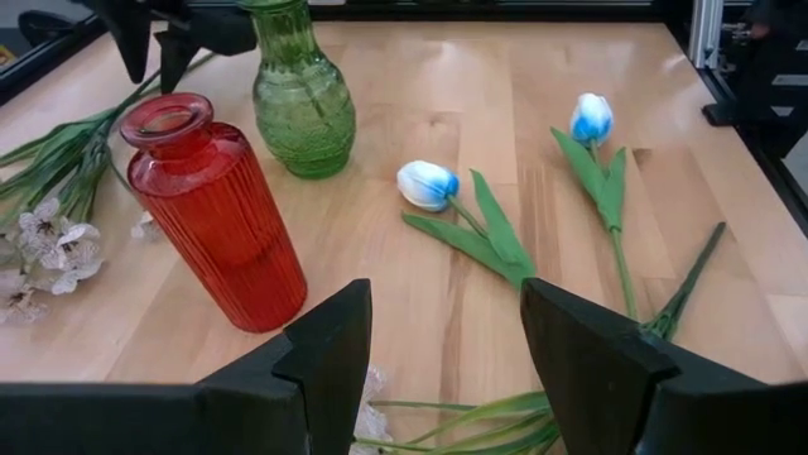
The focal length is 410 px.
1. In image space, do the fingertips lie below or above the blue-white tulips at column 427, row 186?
Below
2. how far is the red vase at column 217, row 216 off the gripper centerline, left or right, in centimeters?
Left by 9.3 centimeters
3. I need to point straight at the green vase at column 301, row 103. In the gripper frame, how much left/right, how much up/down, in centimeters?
Left by 8.2 centimeters / up by 4.3 centimeters
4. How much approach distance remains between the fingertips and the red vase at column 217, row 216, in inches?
2.8 inches
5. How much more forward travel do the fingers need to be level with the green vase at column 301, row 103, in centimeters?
19.3 centimeters
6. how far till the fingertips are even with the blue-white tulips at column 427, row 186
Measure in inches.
7.4 inches
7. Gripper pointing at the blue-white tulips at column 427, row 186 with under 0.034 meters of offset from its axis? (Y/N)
Y
